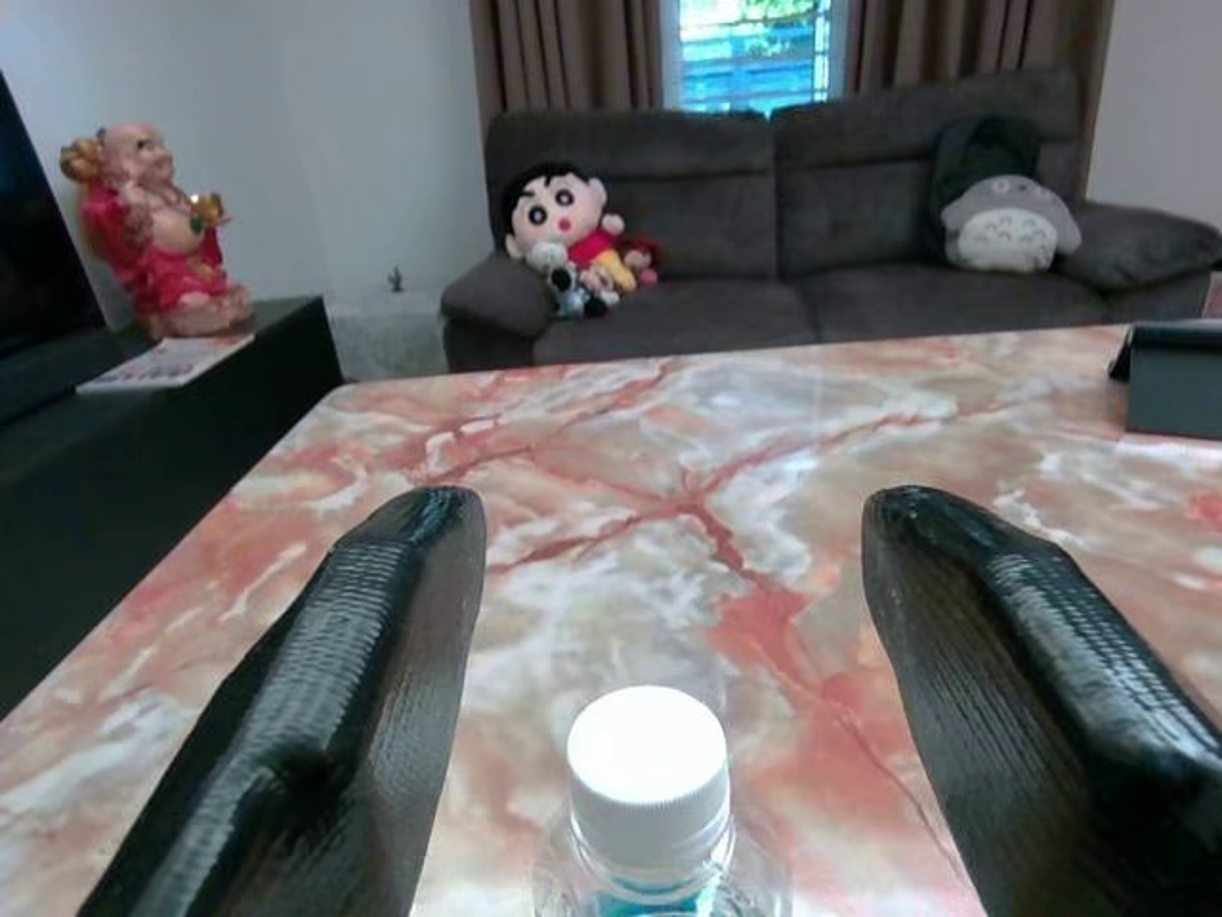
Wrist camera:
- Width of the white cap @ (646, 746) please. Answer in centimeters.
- Roughly 2.9 centimeters.
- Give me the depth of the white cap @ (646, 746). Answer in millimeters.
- Depth: 141 millimeters.
